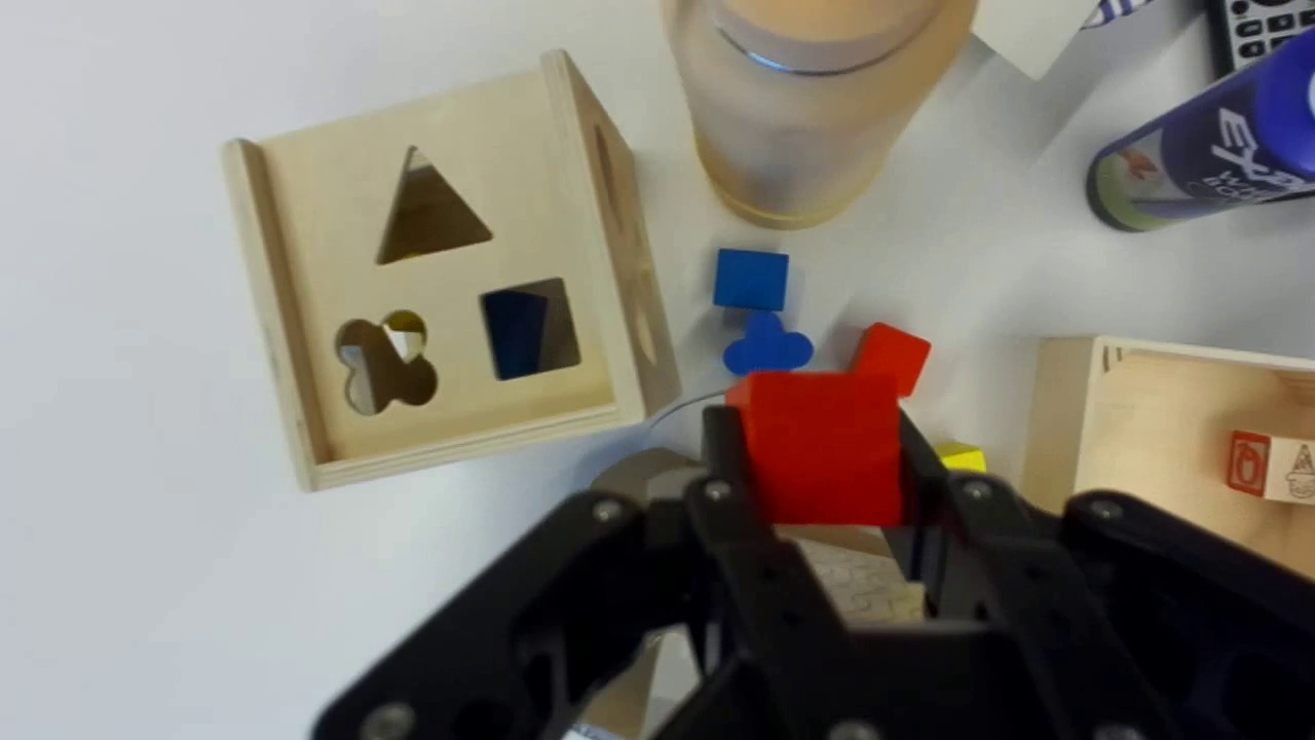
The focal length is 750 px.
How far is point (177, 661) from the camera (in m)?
0.455
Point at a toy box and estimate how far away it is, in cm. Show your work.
Location: (446, 289)
Edges: (413, 102), (495, 450)
Size in pixels = √((495 − 413)² + (450 − 102)²) = 358 px
Physical size ≈ 13.7 cm
Distance = focal length × physical size / size in pixels = 750 × 13.7 / 358 = 28.7 cm
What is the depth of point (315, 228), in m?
0.297
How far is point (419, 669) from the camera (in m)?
0.087
